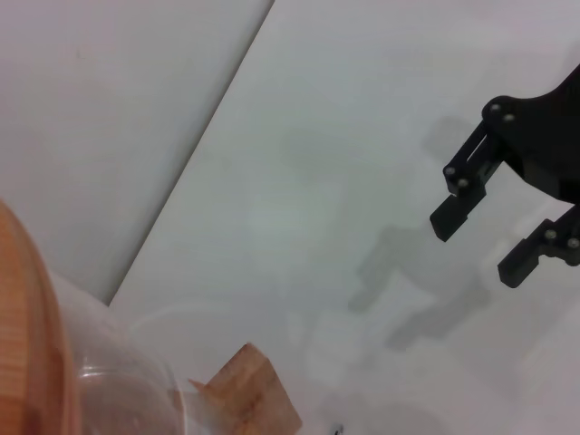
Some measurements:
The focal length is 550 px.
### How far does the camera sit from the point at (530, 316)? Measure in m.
0.369

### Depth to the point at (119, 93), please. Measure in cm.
41.7

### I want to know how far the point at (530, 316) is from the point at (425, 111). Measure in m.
0.198

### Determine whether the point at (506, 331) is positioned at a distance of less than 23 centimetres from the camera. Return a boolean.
false

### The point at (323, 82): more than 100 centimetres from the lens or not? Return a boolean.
false

